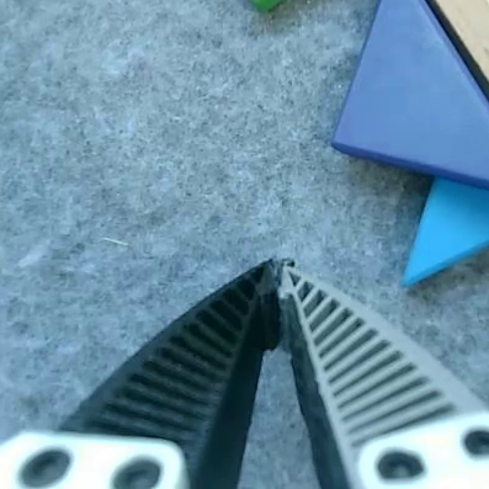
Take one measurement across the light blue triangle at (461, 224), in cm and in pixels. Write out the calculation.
Physical size ≈ 1.8 cm
Endpoints: (438, 178), (475, 251)
Apparent size = √((475 − 438)² + (251 − 178)²) = 82 px
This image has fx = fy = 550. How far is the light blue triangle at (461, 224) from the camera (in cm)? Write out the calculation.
Distance = focal length × physical size ÷ apparent size = 550 × 1.8 ÷ 82 = 12.1 cm
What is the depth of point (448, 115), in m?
0.118
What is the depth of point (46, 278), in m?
0.146
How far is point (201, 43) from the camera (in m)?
0.145
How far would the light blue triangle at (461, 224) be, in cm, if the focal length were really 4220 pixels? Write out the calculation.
Distance = focal length × physical size ÷ apparent size = 4220 × 1.8 ÷ 82 = 92.6 cm
